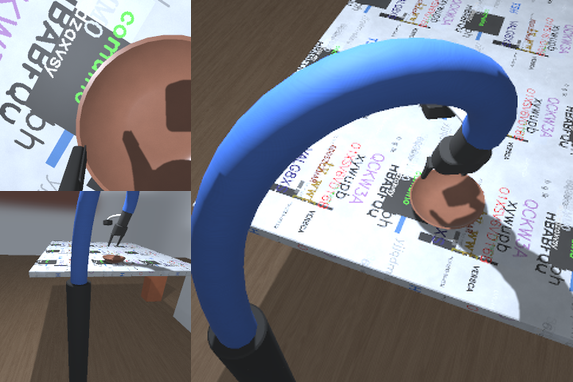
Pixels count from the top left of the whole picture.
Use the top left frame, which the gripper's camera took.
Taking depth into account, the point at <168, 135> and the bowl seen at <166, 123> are 0.011m apart.
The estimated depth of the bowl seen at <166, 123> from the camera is 0.195m.
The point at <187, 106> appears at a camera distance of 0.191m.
